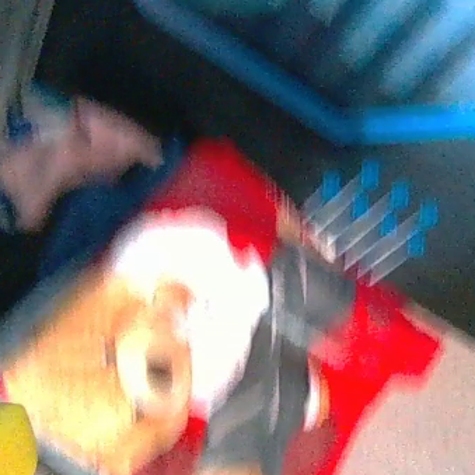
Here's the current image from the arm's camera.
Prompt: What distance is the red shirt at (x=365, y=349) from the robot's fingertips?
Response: 0.287 m

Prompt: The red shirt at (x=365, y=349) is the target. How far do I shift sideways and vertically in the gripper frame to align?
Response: 0.043 m right, 0.166 m down

